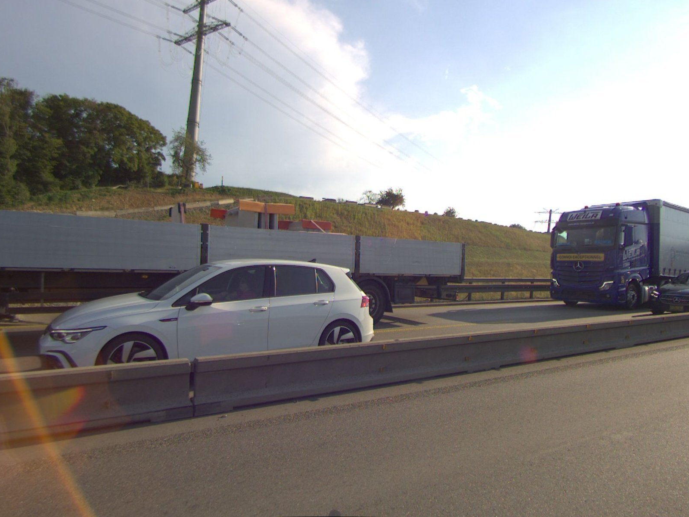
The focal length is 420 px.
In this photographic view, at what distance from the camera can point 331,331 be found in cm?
578

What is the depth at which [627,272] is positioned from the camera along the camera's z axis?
15.8 m

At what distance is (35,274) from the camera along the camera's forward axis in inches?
266

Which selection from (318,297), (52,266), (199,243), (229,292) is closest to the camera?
(229,292)

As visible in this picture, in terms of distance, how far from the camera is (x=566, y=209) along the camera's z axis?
16874 mm

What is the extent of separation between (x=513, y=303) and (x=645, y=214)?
262 inches

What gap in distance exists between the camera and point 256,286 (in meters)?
6.83

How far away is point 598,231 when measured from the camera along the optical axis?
17.5 m

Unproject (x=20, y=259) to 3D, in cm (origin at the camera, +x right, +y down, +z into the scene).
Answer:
(-481, 1, 613)

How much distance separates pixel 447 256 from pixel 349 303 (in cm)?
567

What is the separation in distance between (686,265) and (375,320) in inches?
736

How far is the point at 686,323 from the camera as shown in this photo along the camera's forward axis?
10.2 meters

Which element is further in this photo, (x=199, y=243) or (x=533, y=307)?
(x=533, y=307)

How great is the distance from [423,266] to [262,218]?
4242mm

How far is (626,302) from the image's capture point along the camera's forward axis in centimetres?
1587

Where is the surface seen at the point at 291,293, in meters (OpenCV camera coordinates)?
(-0.68, 0.44, 5.43)

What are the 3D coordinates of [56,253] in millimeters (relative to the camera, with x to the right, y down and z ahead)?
(-4447, -67, 6401)

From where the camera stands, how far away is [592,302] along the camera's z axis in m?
17.1

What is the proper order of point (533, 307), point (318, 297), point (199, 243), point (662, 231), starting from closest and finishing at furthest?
1. point (318, 297)
2. point (199, 243)
3. point (533, 307)
4. point (662, 231)

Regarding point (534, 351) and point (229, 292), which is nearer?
point (229, 292)

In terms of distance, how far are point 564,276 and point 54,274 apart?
1638 centimetres

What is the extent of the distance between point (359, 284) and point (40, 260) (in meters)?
4.84

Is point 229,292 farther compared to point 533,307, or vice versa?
point 533,307
